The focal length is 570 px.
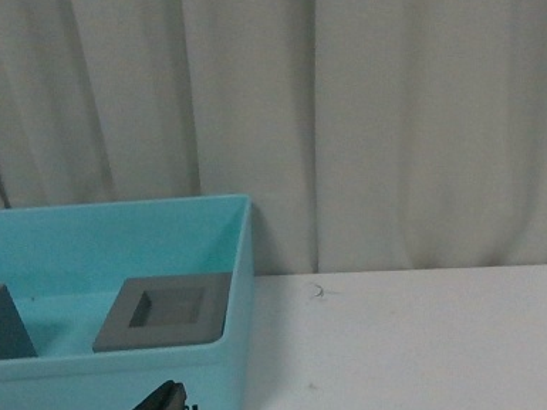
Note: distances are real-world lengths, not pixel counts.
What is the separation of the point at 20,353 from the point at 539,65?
0.52 m

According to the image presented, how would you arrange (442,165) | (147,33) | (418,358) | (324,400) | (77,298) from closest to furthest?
1. (324,400)
2. (418,358)
3. (147,33)
4. (442,165)
5. (77,298)

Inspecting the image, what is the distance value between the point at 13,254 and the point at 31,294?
4.8 centimetres

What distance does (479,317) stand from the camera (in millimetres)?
520

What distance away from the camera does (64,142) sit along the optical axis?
0.57m

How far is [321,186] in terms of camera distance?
56.1 cm

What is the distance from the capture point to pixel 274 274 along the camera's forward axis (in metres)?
0.62

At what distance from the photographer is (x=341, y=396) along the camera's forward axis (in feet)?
1.47

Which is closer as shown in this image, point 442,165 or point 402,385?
point 402,385

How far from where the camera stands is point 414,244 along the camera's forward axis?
0.60 m

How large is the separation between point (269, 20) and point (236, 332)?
0.26 meters

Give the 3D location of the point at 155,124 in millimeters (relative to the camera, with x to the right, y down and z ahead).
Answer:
(-107, -73, 549)

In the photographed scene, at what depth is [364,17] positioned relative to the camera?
473 millimetres

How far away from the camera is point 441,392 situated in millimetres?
438

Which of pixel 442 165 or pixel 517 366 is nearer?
pixel 517 366

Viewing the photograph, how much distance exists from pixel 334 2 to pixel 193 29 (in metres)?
0.12

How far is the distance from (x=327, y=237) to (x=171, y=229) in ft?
0.52

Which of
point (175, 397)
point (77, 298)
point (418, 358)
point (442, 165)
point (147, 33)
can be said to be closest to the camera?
point (175, 397)

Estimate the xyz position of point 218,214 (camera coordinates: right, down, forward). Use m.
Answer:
(-0.054, 0.011, 0.576)

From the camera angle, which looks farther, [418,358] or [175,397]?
[418,358]

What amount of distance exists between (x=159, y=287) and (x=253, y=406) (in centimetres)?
12.2

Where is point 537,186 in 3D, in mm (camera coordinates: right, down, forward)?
(266, -20, 546)

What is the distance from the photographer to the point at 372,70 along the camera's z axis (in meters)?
0.49
